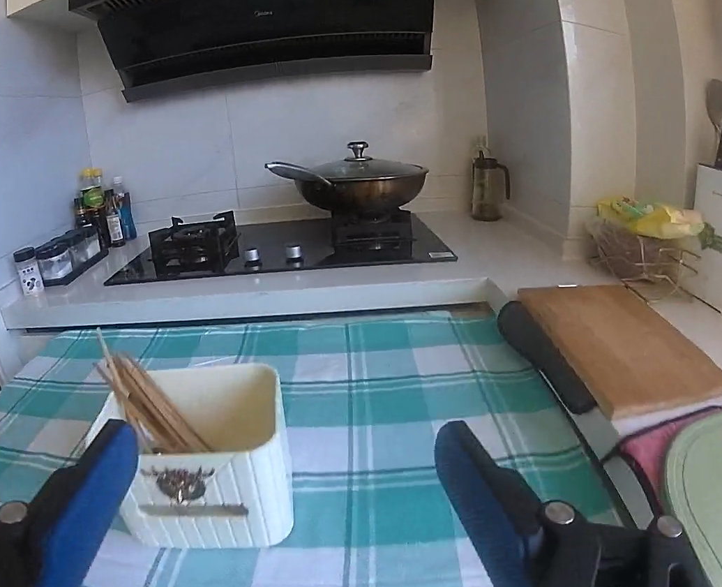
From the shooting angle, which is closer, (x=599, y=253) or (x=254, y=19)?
(x=599, y=253)

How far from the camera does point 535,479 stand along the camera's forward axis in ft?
1.313

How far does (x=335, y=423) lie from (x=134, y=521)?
26.7 cm

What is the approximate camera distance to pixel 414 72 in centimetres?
116.7

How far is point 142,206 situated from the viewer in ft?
4.034

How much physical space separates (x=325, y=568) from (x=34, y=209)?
42.28 inches

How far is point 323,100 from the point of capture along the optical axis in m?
1.175

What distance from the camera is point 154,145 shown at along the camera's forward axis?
1.165 meters

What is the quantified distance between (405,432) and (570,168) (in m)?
0.664

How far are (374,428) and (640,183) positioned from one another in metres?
0.811

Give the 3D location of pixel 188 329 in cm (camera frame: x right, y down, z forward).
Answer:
(-31.3, 6.5, 73.6)

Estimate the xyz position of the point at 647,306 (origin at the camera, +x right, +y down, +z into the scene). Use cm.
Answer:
(47.0, 1.8, 58.4)

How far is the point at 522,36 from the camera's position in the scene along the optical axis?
2.871 ft

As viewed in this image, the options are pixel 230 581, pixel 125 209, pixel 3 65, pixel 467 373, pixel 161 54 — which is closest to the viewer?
pixel 230 581

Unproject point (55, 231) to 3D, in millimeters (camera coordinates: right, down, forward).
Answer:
(-827, -180, 951)

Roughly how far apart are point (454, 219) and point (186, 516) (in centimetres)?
107.4

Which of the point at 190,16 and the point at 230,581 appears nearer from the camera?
the point at 230,581

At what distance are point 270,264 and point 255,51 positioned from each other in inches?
23.78

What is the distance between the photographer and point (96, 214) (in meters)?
1.074

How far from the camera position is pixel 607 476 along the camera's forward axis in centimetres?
38.5

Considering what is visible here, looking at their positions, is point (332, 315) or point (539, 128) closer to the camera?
point (332, 315)

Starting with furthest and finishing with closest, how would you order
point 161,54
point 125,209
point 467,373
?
point 125,209
point 161,54
point 467,373

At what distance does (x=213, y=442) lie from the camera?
411 millimetres
